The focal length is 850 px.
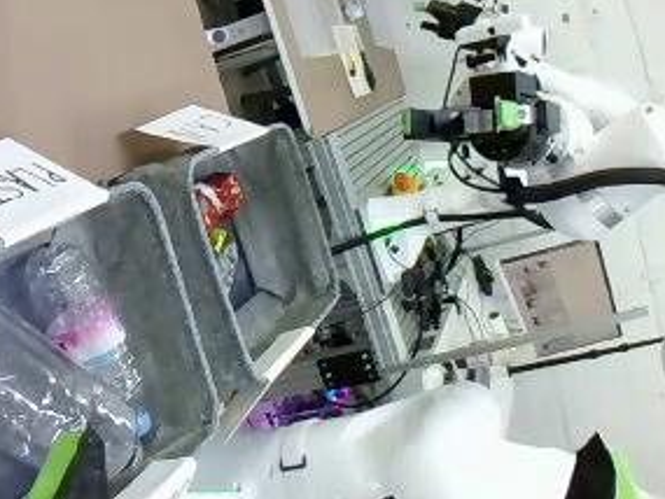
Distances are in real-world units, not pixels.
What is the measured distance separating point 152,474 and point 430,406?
396 mm

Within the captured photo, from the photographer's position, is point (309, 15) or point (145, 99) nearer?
point (145, 99)

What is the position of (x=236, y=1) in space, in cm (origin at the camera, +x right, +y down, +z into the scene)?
(-29.8, -79.1, 260.3)

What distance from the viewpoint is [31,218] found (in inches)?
20.49

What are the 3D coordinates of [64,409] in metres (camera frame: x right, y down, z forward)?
(-0.201, 0.121, 0.607)

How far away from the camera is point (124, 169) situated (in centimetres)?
82.2

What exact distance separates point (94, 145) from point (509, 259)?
229.1 centimetres

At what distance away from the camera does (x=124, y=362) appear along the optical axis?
671 mm

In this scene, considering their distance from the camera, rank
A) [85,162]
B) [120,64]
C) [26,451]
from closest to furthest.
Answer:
[26,451], [85,162], [120,64]

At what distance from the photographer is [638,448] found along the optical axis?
3450mm

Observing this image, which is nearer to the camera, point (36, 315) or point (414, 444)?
point (36, 315)

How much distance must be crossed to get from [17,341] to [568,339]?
2742mm

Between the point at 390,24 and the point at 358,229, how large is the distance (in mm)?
1339

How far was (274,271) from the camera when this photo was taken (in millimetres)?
1028

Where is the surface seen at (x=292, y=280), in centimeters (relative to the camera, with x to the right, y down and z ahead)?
(-4.8, 3.8, 103.2)

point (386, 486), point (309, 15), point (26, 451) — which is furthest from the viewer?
point (309, 15)

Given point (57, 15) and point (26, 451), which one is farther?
point (57, 15)

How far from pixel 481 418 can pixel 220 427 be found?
312 mm

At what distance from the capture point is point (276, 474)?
0.974 m

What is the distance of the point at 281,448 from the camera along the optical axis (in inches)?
38.84

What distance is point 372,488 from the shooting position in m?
0.952

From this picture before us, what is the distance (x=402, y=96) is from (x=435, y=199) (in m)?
0.633

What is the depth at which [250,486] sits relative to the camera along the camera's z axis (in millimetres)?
975
